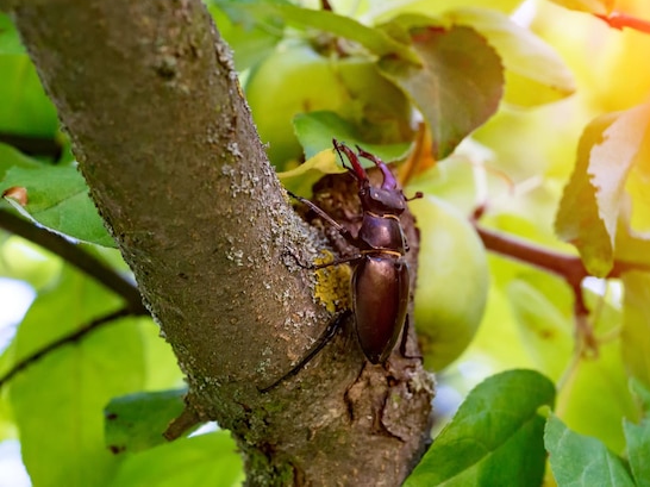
Length of the green apple seen at 448,281 (longest side)? Report lengths in mm. Return JSON.
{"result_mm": 49}

Distance from camera: which is greater, the small twig seen at 560,269 or the green apple seen at 448,281? Return JSON.
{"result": "small twig"}

Depth of the green leaf seen at 600,186 from the viewer? Report lengths in mm. Return JSON.
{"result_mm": 322}

